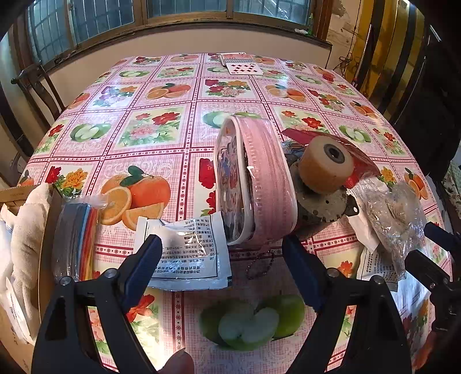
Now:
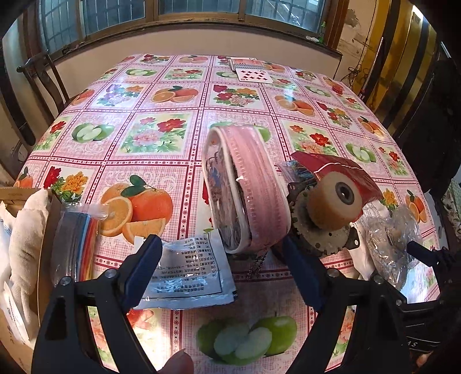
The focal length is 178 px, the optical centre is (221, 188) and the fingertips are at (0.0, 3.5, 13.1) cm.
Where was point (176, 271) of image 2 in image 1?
[175, 252]
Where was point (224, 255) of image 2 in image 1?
[223, 238]
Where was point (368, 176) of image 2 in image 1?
[364, 153]
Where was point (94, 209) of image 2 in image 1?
[94, 200]
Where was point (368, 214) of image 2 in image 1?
[366, 188]
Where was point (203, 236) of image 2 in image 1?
[204, 218]
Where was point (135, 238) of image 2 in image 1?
[136, 223]
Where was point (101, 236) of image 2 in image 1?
[102, 225]
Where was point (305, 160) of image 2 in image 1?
[297, 137]
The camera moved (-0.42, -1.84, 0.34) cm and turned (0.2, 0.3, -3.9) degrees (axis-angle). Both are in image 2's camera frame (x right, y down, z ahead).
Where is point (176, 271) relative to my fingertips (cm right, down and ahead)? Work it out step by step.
Match in image 1: (175, 252)
Lens distortion: too large to triangulate
Estimated depth: about 12.8 cm
Right of the camera: about -3.6 cm
Down from the camera: about 6.6 cm
From the fingertips = (right, down, depth) - fingertips = (-3.6, 6.6, 12.8) - (0.0, 3.5, 13.1) = (-3.6, 3.1, -0.3) cm
Would closing now pinch that exact spot? no
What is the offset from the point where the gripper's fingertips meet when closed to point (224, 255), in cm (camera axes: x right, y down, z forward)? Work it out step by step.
Match in image 1: (223, 238)
Lens distortion: too large to triangulate
Estimated depth: about 13.6 cm
Right of the camera: about 0.2 cm
Down from the camera: about 5.4 cm
From the fingertips = (right, down, depth) - fingertips = (0.2, 5.4, 13.6) - (0.0, 3.5, 13.1) = (0.2, 1.9, 0.5) cm
Would closing now pinch that exact spot? no
